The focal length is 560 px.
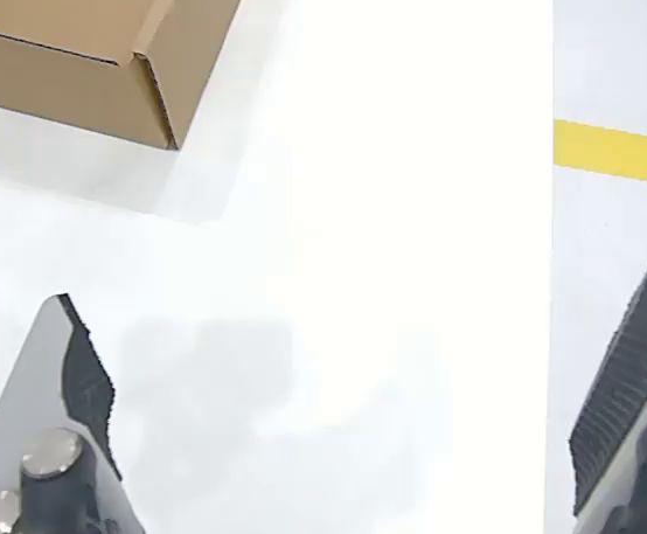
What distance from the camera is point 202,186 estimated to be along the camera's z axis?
0.891 feet

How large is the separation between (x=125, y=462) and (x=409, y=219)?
0.522ft

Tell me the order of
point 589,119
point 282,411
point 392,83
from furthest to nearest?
point 589,119, point 392,83, point 282,411

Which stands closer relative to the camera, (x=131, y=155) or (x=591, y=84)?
(x=131, y=155)

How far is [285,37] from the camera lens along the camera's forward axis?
29.8 cm

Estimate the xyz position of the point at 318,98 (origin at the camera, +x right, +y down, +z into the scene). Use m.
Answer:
(-0.004, -0.084, 0.289)

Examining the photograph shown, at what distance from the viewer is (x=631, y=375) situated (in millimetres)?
87

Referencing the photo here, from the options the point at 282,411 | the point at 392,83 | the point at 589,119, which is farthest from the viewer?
the point at 589,119

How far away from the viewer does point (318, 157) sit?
0.916 ft

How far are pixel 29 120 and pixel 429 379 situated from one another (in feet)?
0.734

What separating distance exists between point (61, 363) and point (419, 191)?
20.3 centimetres

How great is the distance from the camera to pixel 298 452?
24.0cm

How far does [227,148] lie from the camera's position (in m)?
0.278

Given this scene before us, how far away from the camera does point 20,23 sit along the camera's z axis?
0.288 metres

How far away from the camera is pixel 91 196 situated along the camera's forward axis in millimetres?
268

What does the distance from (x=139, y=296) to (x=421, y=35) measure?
198 millimetres

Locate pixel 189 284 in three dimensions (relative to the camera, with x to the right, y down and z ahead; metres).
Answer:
(-0.060, 0.010, 0.259)

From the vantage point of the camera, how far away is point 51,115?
0.895 feet

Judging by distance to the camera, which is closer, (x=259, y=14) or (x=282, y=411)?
(x=282, y=411)

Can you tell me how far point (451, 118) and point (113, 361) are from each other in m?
0.197

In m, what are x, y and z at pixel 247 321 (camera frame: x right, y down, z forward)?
(-0.034, 0.026, 0.255)

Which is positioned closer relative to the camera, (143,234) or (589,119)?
(143,234)

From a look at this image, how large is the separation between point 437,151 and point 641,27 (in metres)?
0.958
